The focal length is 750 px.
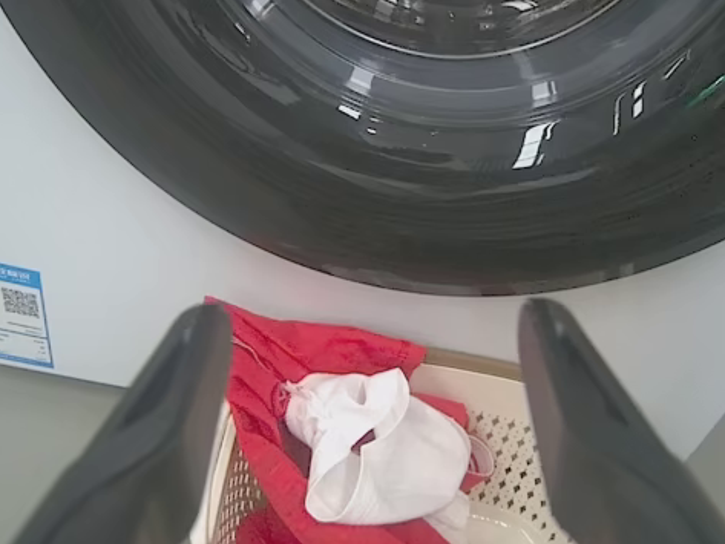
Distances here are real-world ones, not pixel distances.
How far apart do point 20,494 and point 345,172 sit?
1.096 feet

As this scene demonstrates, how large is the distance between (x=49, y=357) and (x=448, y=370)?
1.020 ft

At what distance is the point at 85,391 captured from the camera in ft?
2.03

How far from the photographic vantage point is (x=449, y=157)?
0.46 meters

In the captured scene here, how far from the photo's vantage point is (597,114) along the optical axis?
44.2cm

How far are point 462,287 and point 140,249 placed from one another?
0.22 m

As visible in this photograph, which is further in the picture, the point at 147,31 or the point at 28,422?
the point at 28,422

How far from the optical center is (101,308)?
543 mm

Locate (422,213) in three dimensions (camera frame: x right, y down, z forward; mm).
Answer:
(38, -37, 467)

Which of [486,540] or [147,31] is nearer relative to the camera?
[147,31]

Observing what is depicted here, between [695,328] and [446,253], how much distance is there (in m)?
0.19

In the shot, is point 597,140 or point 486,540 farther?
point 486,540

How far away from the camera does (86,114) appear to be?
41.2cm

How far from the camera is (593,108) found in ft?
1.45

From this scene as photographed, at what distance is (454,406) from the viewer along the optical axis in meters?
0.58

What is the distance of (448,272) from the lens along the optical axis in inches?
18.86

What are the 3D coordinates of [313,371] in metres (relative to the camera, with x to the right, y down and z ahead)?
(-0.032, 0.067, 0.501)

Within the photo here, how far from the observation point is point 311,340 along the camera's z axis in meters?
0.51

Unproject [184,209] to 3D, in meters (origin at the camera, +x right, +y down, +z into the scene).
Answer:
(-0.116, -0.042, 0.486)

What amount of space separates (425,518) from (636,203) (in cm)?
25.4

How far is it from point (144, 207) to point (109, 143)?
2.65 inches
